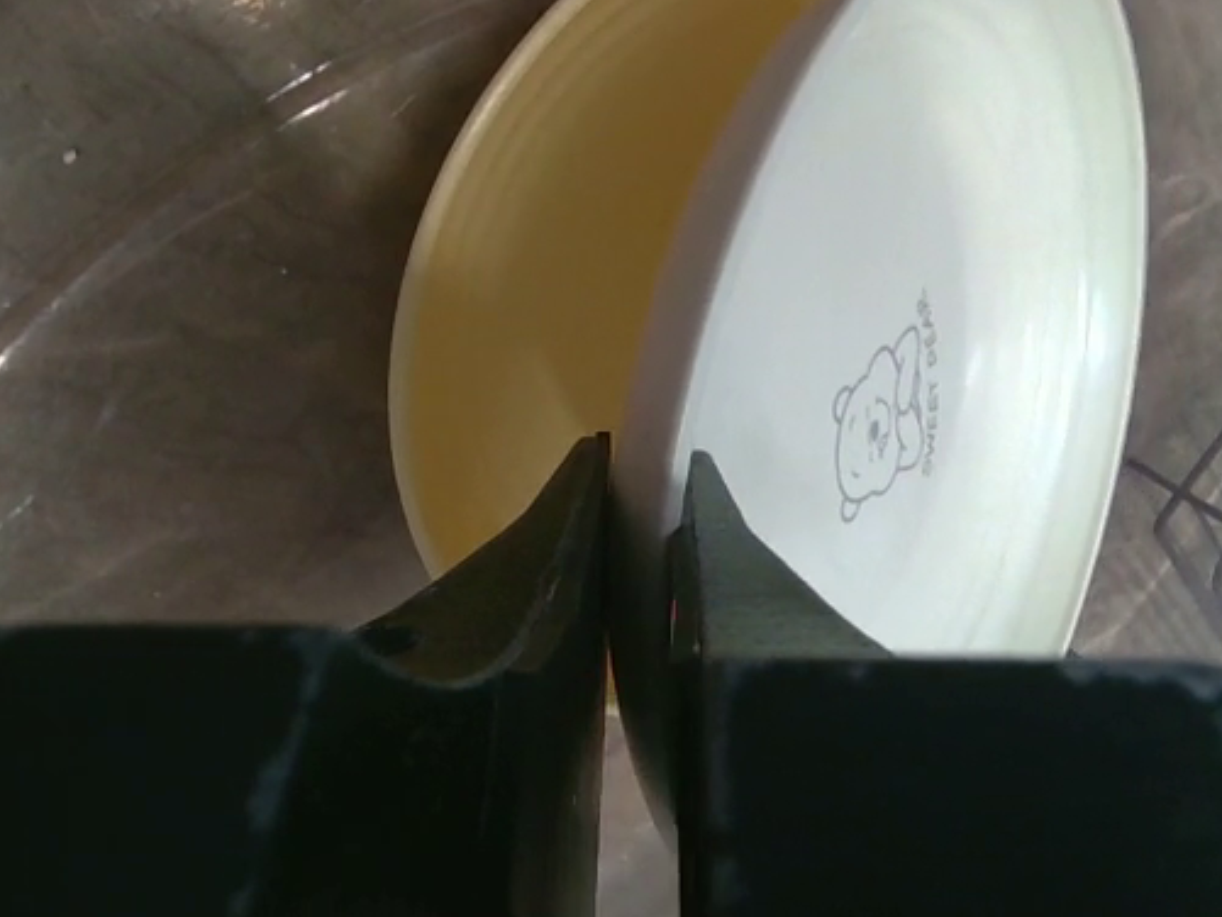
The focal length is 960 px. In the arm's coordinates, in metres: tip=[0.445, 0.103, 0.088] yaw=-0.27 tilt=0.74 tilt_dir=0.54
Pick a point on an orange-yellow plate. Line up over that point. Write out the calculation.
Orange-yellow plate: pixel (571, 174)
Spot straight below the gripper: (509, 349)
Offset right in the picture ~ 0.017 m
Offset up in the picture ~ 0.034 m
Picture right, in the arm's axes = (cos(yaw), sin(yaw)) = (cos(-0.27), sin(-0.27)) = (0.964, -0.267)
Picture up, in the arm's axes = (-sin(yaw), cos(yaw)) = (0.267, 0.964)
Move = offset right * picture right + offset up * picture up = 0.017 * (0.964, -0.267) + 0.034 * (0.267, 0.964) = (0.025, 0.028) m
Target = tip + move = (0.445, 0.103) + (0.025, 0.028) = (0.470, 0.131) m
Distance to move = sqrt(0.025**2 + 0.028**2) = 0.038 m
Lined up before moving (within 0.02 m)? 0.038 >= 0.02, so no
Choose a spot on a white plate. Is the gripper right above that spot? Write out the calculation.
White plate: pixel (937, 249)
Spot straight below the gripper: (509, 349)
Offset right in the picture ~ 0.075 m
Offset up in the picture ~ 0.021 m
Picture right, in the arm's axes = (cos(yaw), sin(yaw)) = (cos(-0.27), sin(-0.27)) = (0.964, -0.267)
Picture up, in the arm's axes = (-sin(yaw), cos(yaw)) = (0.267, 0.964)
Move = offset right * picture right + offset up * picture up = 0.075 * (0.964, -0.267) + 0.021 * (0.267, 0.964) = (0.078, 0.000) m
Target = tip + move = (0.445, 0.103) + (0.078, 0.000) = (0.523, 0.103) m
Distance to move = sqrt(0.078**2 + 0.000**2) = 0.078 m
Lined up (within 0.02 m)? 0.078 >= 0.02, so no
